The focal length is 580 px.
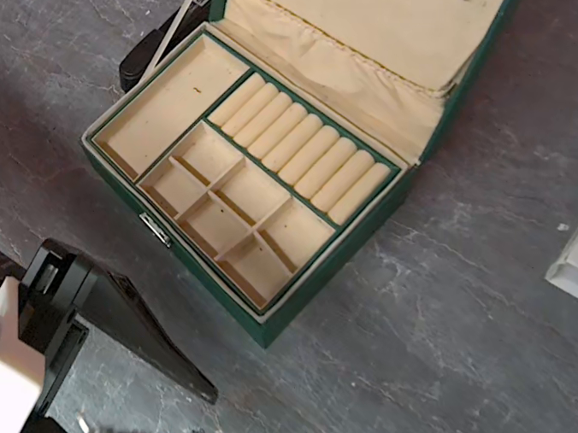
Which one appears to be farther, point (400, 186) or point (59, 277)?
point (400, 186)

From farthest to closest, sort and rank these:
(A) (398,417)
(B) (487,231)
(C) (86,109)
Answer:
(C) (86,109) > (B) (487,231) > (A) (398,417)

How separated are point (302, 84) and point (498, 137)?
171mm

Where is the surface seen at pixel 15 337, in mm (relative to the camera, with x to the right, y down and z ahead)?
(-119, 52, 241)

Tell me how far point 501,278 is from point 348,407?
15.2 centimetres

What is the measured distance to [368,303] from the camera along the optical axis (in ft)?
1.710

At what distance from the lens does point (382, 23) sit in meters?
0.480

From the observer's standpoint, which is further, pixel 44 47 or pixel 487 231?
pixel 44 47

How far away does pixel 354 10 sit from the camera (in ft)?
1.599

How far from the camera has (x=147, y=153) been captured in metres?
0.515

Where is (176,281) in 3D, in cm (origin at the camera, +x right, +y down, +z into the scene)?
(-10.1, 5.4, 52.0)

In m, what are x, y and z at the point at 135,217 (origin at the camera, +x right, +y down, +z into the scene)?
(-0.145, 0.002, 0.542)

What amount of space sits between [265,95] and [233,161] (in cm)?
6.5

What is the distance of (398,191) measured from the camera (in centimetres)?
51.1

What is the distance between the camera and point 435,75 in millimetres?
477

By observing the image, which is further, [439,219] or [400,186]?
[439,219]

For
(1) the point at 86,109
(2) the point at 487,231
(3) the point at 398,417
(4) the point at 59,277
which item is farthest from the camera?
(1) the point at 86,109

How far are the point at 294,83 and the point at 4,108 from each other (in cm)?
32.0

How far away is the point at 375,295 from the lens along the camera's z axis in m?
0.524

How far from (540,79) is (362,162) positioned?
0.650 ft

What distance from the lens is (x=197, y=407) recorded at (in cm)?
48.4

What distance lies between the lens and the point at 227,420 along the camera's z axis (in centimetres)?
48.2

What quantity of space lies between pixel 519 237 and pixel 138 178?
0.305 m
